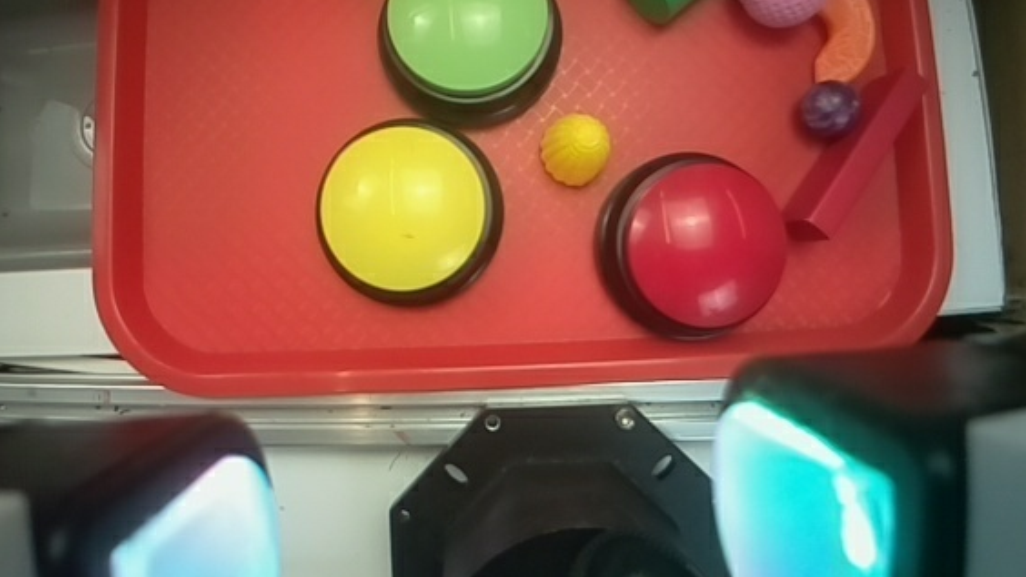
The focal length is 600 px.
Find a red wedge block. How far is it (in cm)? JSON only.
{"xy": [854, 166], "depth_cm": 27.0}
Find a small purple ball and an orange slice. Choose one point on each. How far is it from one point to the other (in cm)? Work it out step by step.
Small purple ball: at (828, 110), depth ≈ 27.4 cm
Orange slice: at (846, 24), depth ≈ 28.5 cm
Gap across the image ≈ 4.8 cm
Depth gap = 28.5 - 27.4 = 1.1 cm
Straight-line distance = √(gap across the image² + depth gap²) = √(4.8² + 1.1²) = 4.9 cm
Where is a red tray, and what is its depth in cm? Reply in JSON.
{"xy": [208, 303], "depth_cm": 29.6}
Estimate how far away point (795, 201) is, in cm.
28.8
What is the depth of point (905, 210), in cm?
29.3
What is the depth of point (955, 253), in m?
0.30
